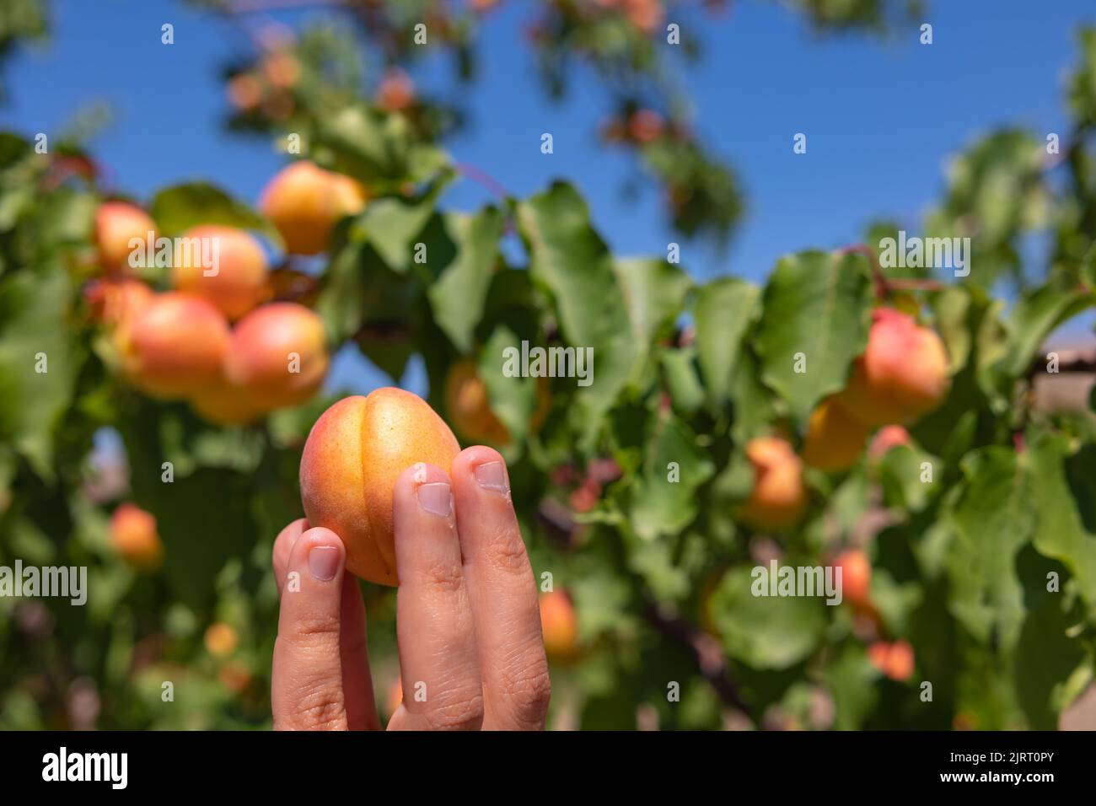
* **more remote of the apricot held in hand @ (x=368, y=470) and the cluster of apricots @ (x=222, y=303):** cluster of apricots
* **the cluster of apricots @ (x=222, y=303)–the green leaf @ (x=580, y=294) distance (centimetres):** 16
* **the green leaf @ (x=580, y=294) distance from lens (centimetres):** 45
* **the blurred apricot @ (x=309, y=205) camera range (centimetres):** 51
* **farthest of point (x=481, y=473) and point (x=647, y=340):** point (x=647, y=340)
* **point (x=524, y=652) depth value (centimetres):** 28
